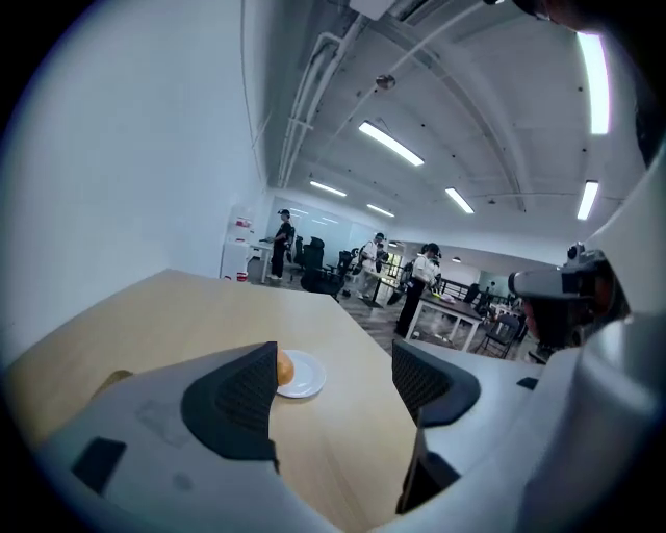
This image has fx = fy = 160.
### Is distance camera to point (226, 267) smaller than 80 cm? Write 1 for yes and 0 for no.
0

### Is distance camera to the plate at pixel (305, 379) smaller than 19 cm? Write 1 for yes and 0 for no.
0

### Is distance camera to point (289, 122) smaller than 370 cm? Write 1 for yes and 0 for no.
1

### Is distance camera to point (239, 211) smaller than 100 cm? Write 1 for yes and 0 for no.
0

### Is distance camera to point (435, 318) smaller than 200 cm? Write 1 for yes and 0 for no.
0

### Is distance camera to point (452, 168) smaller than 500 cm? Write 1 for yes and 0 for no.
1

